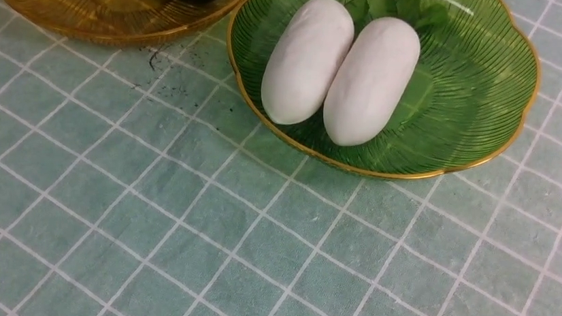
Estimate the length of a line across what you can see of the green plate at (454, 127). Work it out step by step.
Real span: about 25.5 cm
Opposite edges: (240, 7), (524, 117)
Span in the image = sqrt((524 - 240)^2 + (117 - 7)^2) = 305 px
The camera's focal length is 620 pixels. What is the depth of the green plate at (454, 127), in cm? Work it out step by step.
Depth = focal length * real span / span in the image = 620 * 25.5 / 305 = 51.8 cm
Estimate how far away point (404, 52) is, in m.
0.502
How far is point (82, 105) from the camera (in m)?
0.530
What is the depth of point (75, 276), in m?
0.448
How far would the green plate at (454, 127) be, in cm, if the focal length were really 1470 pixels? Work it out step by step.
Depth = focal length * real span / span in the image = 1470 * 25.5 / 305 = 122.9 cm
